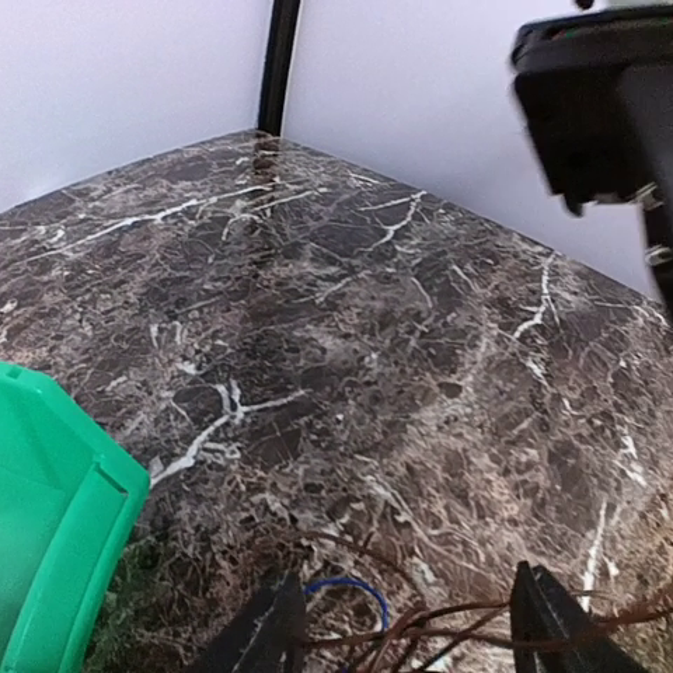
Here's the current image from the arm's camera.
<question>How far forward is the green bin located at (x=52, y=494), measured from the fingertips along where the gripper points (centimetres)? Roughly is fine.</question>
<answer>~8 cm</answer>
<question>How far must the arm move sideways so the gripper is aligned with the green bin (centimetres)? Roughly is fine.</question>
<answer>18 cm left</answer>
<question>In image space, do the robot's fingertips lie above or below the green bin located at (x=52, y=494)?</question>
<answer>below</answer>
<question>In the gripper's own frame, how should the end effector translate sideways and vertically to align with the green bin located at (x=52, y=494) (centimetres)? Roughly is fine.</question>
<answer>18 cm left; 6 cm down</answer>
